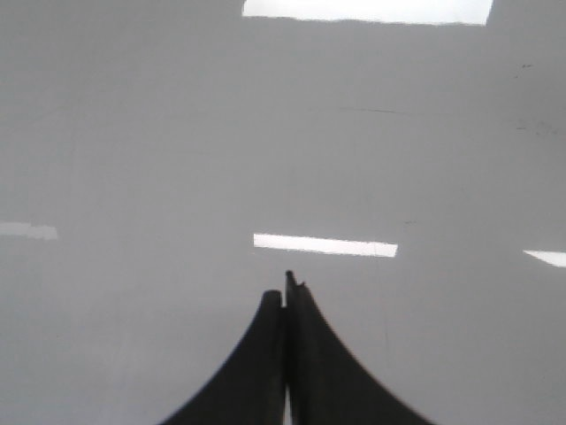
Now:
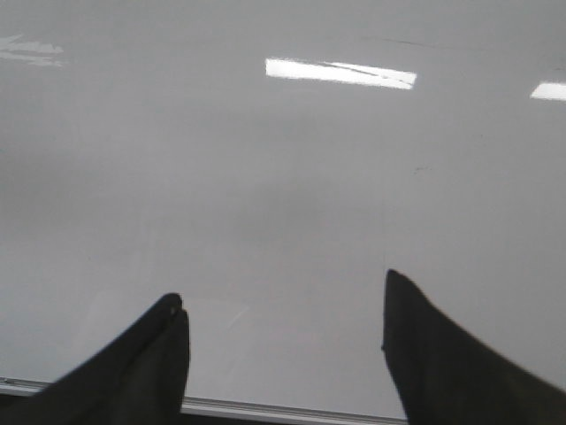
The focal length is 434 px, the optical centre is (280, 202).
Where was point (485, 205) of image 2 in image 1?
[479, 257]
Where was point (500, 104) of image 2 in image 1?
[472, 157]
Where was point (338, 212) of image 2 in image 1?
[326, 270]
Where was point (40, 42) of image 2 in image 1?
[38, 117]
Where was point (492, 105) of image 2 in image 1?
[464, 159]
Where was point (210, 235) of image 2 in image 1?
[188, 302]
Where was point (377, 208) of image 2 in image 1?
[367, 264]
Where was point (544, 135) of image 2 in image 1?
[521, 185]
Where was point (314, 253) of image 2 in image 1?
hidden
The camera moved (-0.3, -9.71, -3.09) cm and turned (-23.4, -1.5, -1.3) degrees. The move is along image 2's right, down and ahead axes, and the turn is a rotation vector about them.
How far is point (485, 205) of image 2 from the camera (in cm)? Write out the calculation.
Match in image 1: (479, 257)
Lens distortion: small
With the camera's turn undone = (479, 257) rotated by (23.4, 1.5, 1.3) degrees = (500, 81)
Parallax in y = 81 - 205 = -124 px
Pixels from centre = 81 - 202 = -121 px
Depth = (focal length × move down - pixels from centre × move ahead) / parallax = (434 × (-9.71) - (-121) × (-3.09)) / (-124) = (-4214.14 - 373.89) / (-124) = -4588.03 / (-124) = 37.0 cm
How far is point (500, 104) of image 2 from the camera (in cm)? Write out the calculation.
Match in image 1: (472, 157)
Lens distortion: small
With the camera's turn undone = (472, 157) rotated by (23.4, 1.5, 1.3) degrees = (517, -38)
Parallax in y = -38 - 104 = -142 px
Pixels from centre = -38 - 202 = -240 px
Depth = (focal length × move down - pixels from centre × move ahead) / parallax = (434 × (-9.71) - (-240) × (-3.09)) / (-142) = (-4214.14 - 741.6) / (-142) = -4955.74 / (-142) = 34.9 cm
